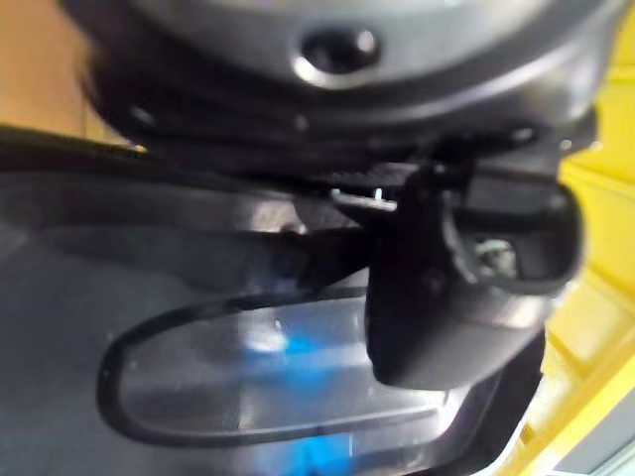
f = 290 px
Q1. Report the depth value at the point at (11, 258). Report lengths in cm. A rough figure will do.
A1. Roughly 7 centimetres.

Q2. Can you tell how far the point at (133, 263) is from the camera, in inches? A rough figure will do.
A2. 3 inches, roughly.

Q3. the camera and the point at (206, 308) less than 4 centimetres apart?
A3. Nope.

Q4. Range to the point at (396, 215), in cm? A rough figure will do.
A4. I'd say 7 centimetres.

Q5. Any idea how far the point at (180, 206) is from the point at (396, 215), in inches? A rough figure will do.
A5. Best guess: 2 inches.

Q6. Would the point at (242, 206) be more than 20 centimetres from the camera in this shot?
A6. Nope.

